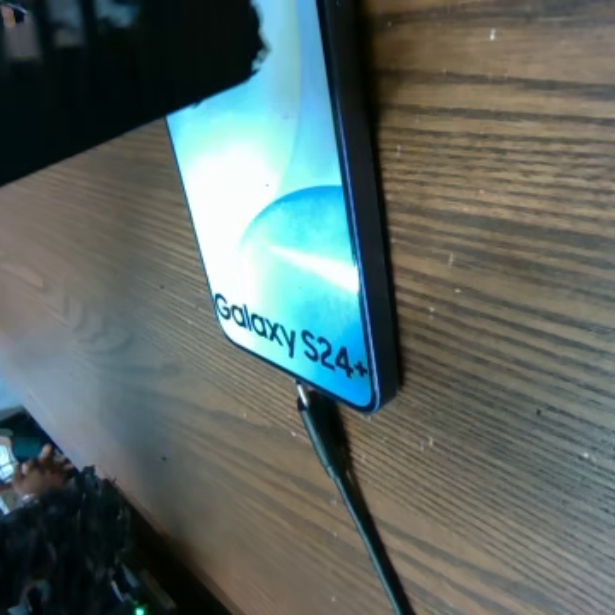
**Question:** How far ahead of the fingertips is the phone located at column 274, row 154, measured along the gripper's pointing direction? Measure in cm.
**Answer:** 5.7

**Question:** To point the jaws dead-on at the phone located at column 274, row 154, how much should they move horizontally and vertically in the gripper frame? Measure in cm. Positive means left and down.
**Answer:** [+2.7, -5.0]

